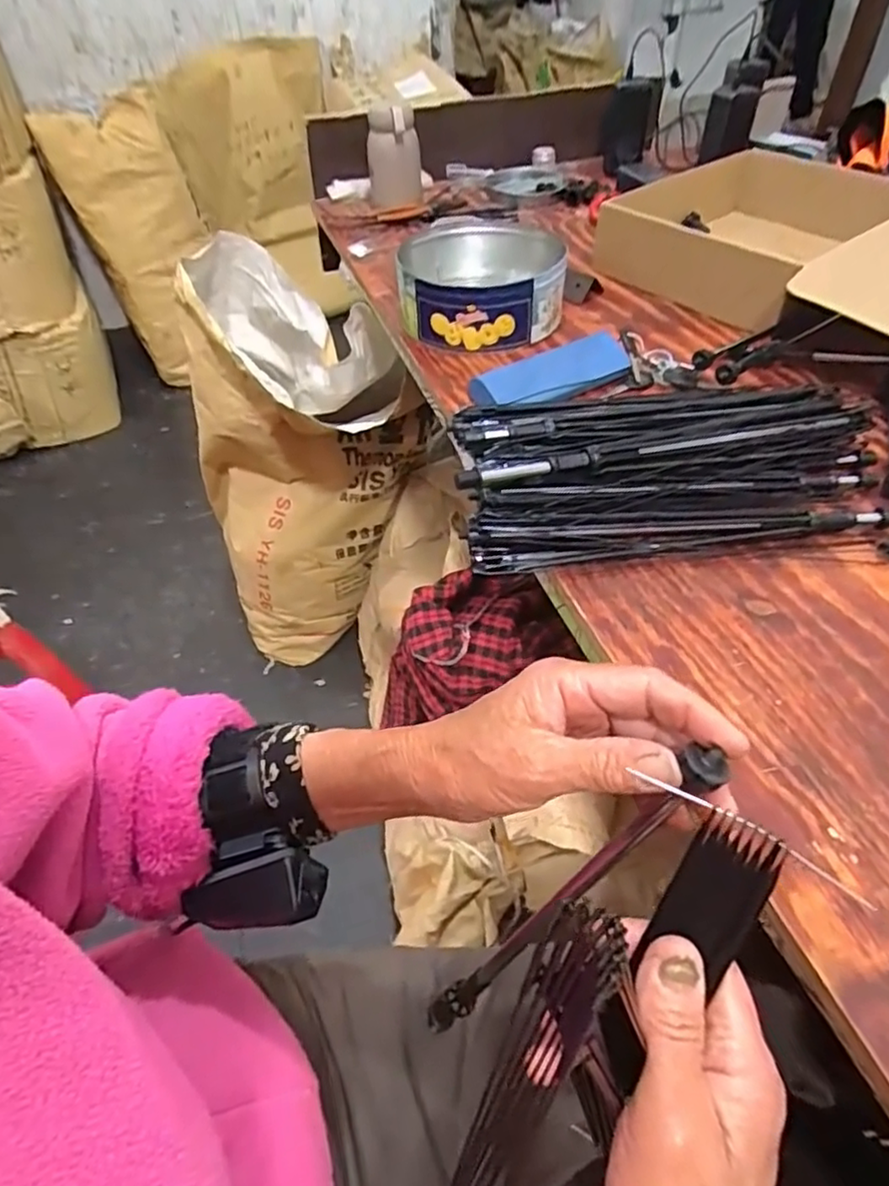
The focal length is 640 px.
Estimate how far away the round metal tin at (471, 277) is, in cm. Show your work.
Endpoints: (396, 280), (565, 280)
Actual span ≈ 19.7 cm
Apparent span = 565 − 396 = 169 px
Distance from the camera = focal length × actual span / apparent span = 640 × 19.7 / 169 = 74.6 cm
